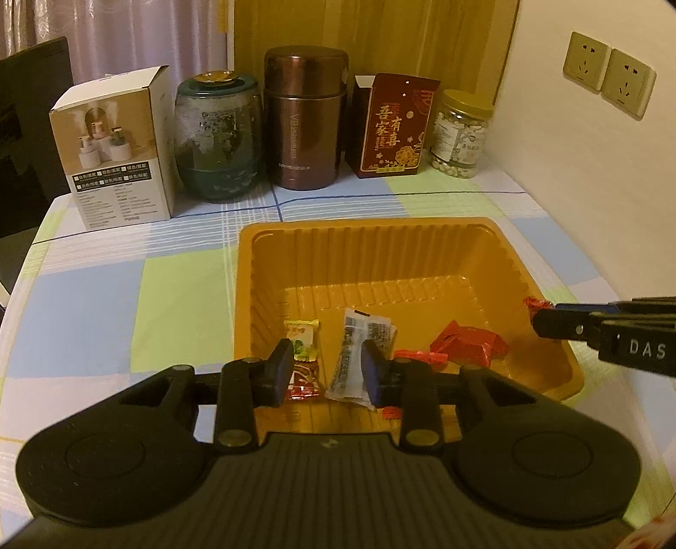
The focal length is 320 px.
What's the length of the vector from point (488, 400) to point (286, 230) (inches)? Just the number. 10
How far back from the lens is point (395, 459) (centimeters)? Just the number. 5
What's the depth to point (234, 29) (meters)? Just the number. 0.33
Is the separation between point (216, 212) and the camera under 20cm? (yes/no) No
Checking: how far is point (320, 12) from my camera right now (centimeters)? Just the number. 35
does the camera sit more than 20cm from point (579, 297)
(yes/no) Yes
